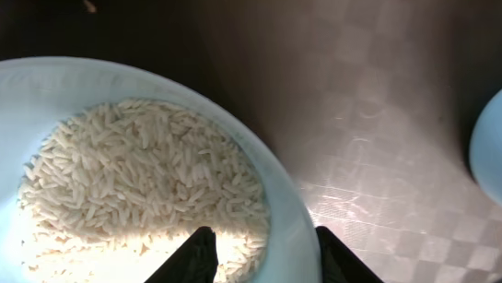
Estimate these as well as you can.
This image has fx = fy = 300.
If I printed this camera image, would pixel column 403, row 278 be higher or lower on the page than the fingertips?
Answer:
lower
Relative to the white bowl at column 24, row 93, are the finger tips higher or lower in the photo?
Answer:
lower
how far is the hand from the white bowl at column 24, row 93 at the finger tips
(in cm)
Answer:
8.4
